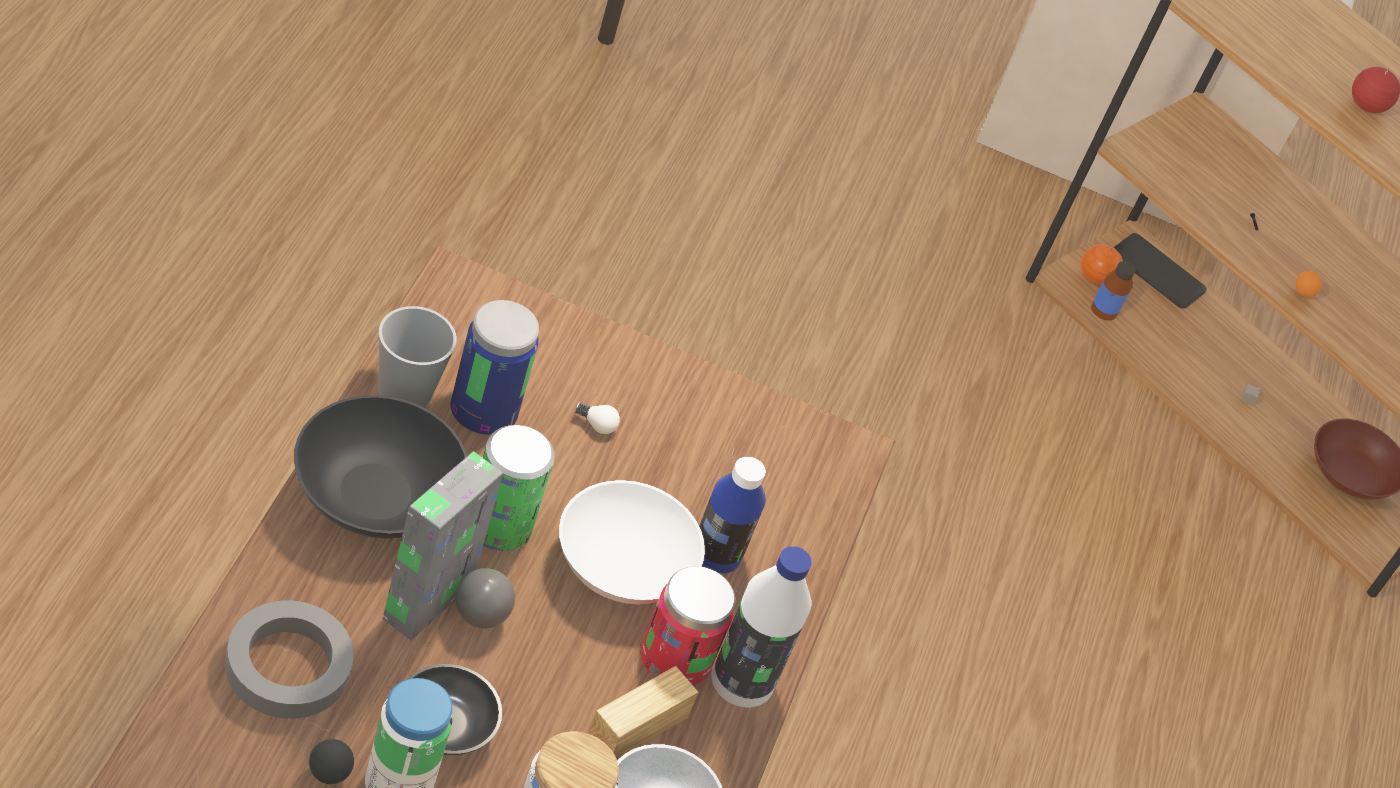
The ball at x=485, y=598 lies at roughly two hundred twenty-nine centimetres from the camera.
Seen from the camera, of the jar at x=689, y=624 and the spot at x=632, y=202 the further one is the spot at x=632, y=202.
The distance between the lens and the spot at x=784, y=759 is three hundred thirty centimetres.
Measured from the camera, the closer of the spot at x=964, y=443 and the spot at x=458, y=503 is the spot at x=458, y=503.
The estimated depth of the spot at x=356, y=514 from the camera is two hundred thirty-eight centimetres.
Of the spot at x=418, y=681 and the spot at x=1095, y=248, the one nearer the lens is the spot at x=418, y=681.
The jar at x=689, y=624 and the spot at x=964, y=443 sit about one hundred fifty-six centimetres from each other.
